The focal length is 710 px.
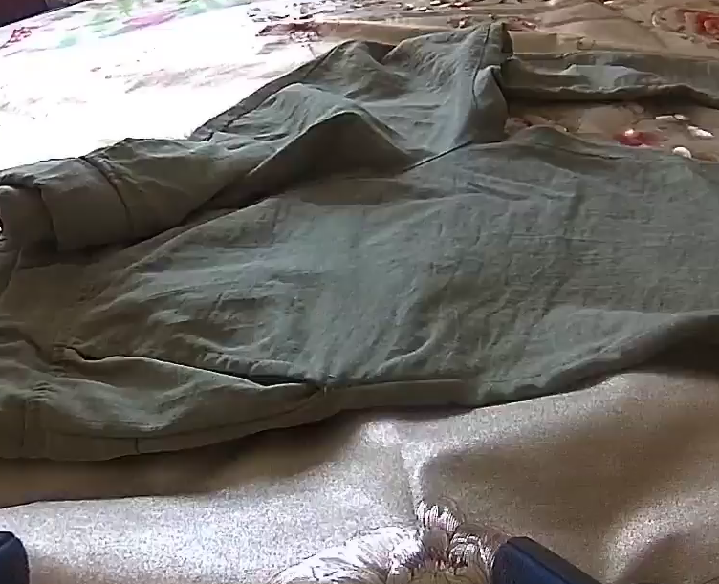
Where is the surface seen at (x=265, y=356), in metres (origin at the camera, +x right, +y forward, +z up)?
(-0.036, 0.268, -0.025)

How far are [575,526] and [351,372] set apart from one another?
0.10 meters

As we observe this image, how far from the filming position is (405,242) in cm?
32.5

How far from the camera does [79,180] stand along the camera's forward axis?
324 millimetres

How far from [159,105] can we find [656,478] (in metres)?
0.51

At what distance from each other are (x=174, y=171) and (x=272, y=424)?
0.564ft

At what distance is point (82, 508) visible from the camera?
0.682 feet

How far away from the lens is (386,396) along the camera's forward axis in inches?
9.67

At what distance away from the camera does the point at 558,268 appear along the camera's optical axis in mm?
309

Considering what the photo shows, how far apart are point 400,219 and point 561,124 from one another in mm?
186

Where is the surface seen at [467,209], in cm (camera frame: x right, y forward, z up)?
(5.4, 35.2, 4.1)

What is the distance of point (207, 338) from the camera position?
0.28 metres

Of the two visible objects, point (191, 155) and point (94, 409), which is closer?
point (94, 409)

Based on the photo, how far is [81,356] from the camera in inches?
10.80

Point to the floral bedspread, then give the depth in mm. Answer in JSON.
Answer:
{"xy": [160, 525], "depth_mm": 195}

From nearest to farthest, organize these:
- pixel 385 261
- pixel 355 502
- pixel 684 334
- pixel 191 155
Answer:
1. pixel 355 502
2. pixel 684 334
3. pixel 385 261
4. pixel 191 155

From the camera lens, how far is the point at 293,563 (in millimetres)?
174

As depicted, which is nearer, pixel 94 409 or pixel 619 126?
pixel 94 409
